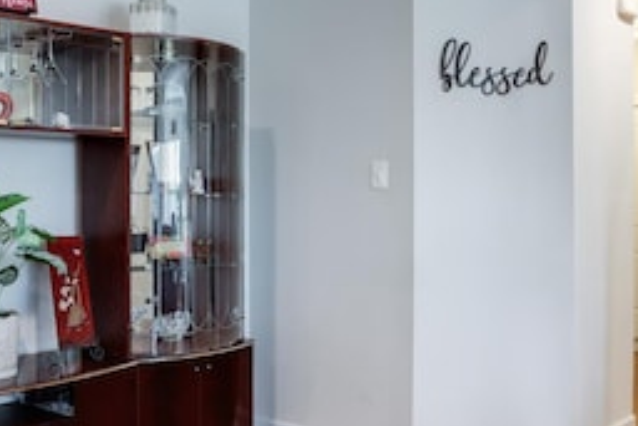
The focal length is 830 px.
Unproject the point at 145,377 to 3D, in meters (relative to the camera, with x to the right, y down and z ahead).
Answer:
(-0.72, 0.68, 3.43)

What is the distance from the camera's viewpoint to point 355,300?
13.3 ft

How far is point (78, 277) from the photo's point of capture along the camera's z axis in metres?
3.46

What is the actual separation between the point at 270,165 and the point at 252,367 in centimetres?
105

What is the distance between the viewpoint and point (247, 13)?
4441 millimetres

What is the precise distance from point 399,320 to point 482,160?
0.83 m

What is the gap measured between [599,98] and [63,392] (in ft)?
9.29

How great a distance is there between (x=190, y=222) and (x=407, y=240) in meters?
1.01

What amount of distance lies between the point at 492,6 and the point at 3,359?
8.48ft

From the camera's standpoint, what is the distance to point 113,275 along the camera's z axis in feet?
11.6

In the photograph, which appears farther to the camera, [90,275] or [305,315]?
[305,315]

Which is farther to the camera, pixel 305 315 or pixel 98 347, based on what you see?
pixel 305 315

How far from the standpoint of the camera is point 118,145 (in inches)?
137

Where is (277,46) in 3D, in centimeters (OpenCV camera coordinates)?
(-22, -88, 433)

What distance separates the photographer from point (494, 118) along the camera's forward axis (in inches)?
151

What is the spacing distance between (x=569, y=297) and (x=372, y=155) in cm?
111

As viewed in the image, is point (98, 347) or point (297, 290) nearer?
point (98, 347)

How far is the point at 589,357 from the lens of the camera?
4.05 metres

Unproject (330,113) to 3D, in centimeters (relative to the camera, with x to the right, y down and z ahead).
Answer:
(5, -50, 412)

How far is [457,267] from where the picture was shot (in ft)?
12.7

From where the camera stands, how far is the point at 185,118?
12.4 ft
